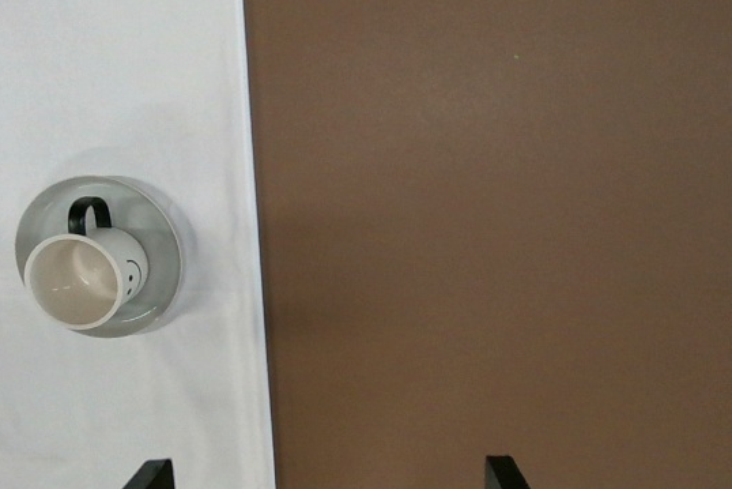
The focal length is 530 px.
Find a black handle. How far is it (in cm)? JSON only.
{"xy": [85, 203], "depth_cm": 53.4}
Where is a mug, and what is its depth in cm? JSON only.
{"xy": [82, 275], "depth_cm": 58.9}
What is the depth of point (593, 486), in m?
0.663
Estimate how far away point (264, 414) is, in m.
0.642
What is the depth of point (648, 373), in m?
0.629
